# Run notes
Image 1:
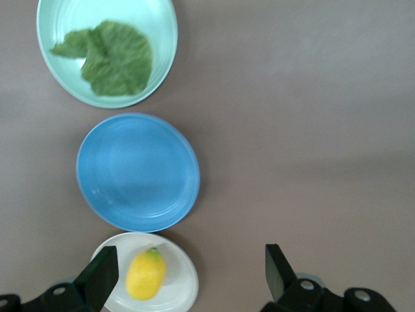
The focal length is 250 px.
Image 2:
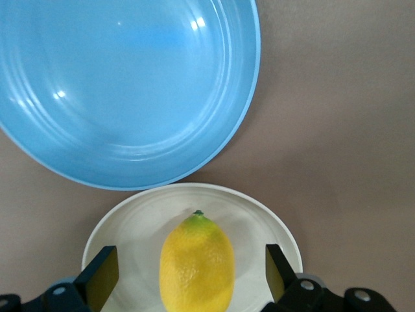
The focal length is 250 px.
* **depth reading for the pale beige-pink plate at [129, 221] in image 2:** 8.5 inches
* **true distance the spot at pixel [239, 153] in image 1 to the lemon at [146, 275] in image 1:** 9.5 inches
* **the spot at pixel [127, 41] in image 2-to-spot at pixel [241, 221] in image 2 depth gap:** 1.4 inches
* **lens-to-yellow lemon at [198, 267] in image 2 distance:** 6.8 inches
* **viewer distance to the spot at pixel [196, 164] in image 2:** 7.4 inches
